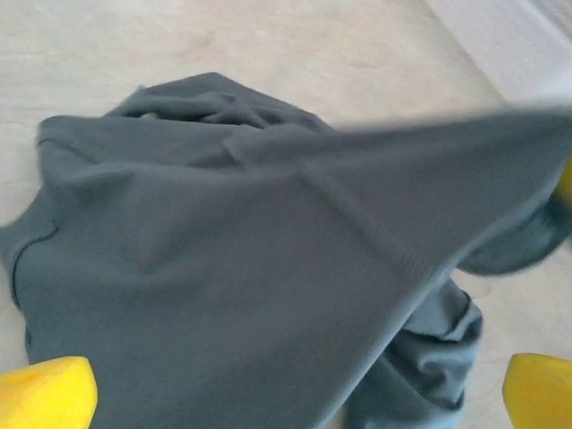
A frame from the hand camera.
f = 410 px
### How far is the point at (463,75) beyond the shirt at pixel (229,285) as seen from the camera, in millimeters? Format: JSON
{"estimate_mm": 351}

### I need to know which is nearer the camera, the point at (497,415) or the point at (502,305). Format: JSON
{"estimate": "point at (497,415)"}

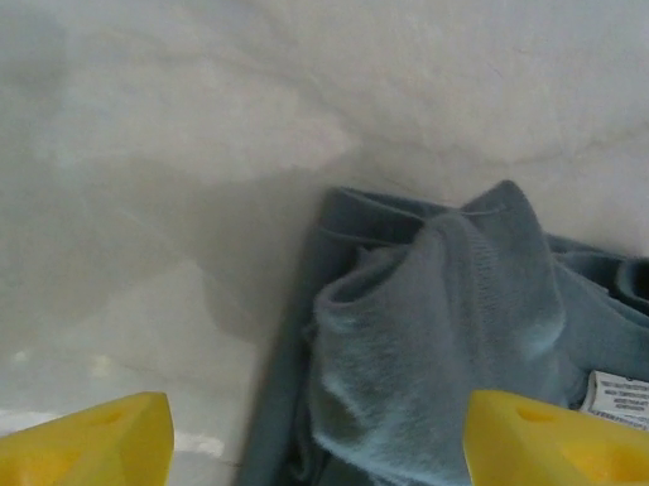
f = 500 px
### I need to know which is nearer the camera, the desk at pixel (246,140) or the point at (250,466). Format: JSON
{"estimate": "desk at pixel (246,140)"}

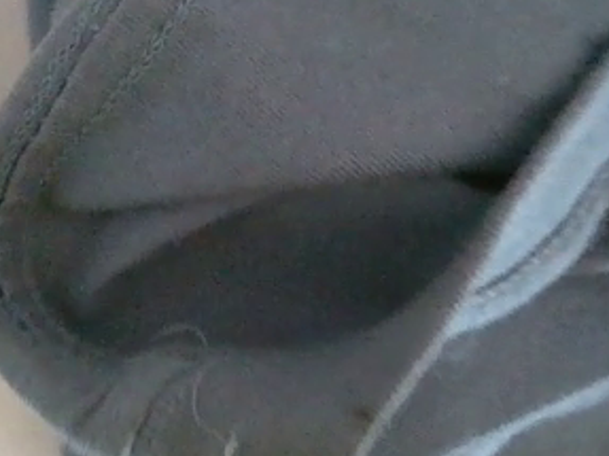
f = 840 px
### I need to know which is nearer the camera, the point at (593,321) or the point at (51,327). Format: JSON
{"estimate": "point at (51,327)"}

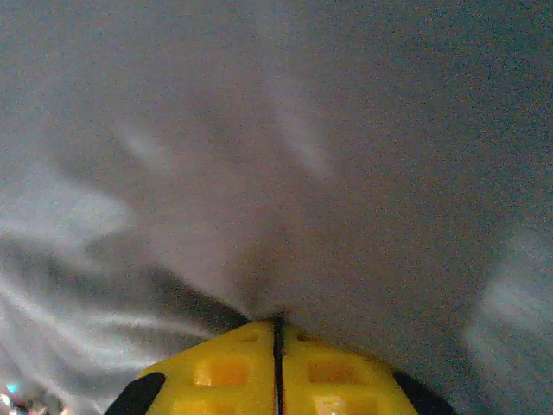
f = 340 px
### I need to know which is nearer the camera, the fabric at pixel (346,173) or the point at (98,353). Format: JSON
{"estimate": "fabric at pixel (346,173)"}

